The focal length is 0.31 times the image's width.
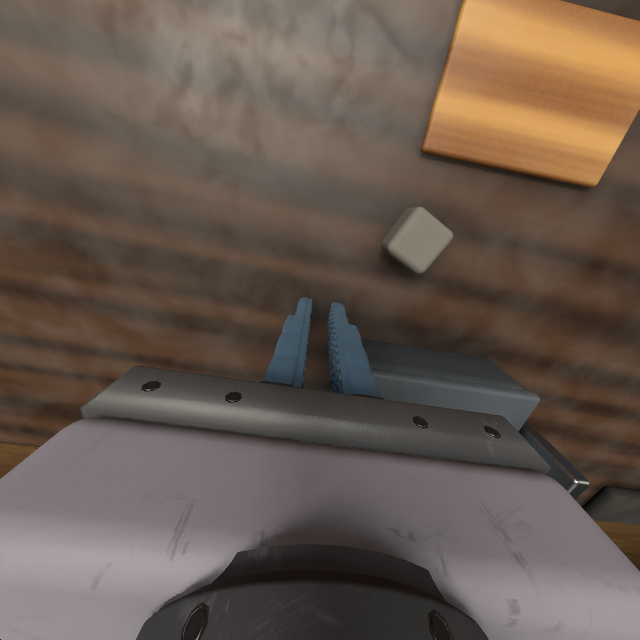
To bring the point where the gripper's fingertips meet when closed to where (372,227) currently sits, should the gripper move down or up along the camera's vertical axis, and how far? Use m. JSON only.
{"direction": "up", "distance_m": 0.065}

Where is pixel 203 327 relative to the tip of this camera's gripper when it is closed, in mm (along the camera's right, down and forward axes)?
(-109, 14, 7)

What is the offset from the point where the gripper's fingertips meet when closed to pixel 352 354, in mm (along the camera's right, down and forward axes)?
(17, 25, -84)

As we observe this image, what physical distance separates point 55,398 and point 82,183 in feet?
0.761

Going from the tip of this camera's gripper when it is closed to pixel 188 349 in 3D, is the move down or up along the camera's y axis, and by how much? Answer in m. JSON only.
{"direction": "down", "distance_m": 0.035}

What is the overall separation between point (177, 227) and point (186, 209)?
0.053 ft

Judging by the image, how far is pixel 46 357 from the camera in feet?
0.753

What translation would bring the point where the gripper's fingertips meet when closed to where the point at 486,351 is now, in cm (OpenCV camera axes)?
(16.1, 3.7, 1.5)

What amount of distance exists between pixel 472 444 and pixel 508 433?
0.057 ft

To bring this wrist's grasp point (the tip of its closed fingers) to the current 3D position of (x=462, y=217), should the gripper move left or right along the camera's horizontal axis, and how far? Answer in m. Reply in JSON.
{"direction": "right", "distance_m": 0.109}

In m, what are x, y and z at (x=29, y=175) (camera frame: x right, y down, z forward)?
(-0.211, -0.105, 0.168)

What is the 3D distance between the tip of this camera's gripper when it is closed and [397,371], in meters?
0.082

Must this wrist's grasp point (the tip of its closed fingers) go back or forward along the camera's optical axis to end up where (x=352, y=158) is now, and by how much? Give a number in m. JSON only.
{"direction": "back", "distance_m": 0.046}

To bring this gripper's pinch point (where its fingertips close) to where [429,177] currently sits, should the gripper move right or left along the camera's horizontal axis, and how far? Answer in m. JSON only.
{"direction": "right", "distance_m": 0.079}

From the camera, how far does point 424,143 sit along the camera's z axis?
15.4 cm

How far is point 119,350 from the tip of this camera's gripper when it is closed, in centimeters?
20.1

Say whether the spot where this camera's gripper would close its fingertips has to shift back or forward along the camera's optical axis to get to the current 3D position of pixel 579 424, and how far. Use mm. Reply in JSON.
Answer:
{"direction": "forward", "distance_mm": 51}

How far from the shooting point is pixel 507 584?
0.133 ft

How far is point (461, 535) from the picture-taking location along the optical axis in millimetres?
46

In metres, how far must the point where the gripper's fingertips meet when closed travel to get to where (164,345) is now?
0.155
